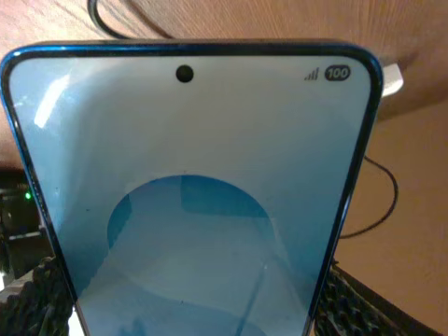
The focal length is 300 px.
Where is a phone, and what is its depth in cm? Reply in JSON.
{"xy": [191, 140], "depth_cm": 6.4}
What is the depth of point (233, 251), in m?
0.079
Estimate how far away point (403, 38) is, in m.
0.327
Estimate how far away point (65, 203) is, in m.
0.073
